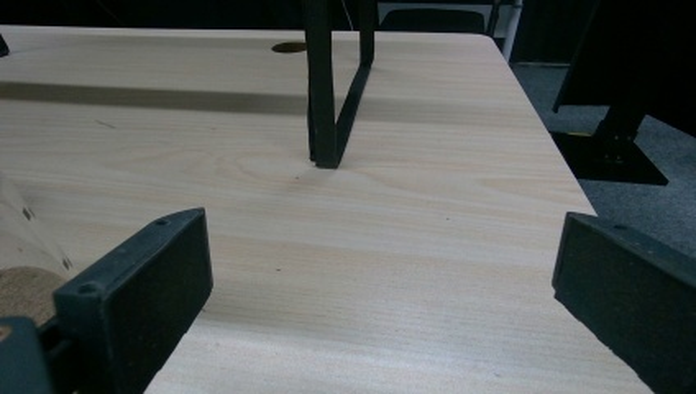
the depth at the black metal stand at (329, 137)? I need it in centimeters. roughly 21.0 cm
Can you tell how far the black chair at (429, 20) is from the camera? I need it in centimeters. roughly 137.4 cm
